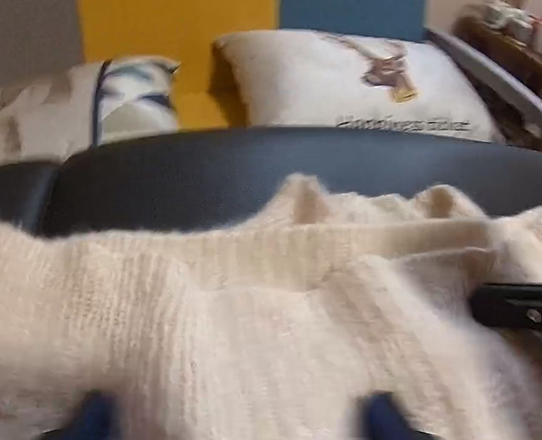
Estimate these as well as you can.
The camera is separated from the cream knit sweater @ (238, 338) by 0.123 m.
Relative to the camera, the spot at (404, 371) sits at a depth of 0.121 m.
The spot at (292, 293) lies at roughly 0.150 m from the camera.
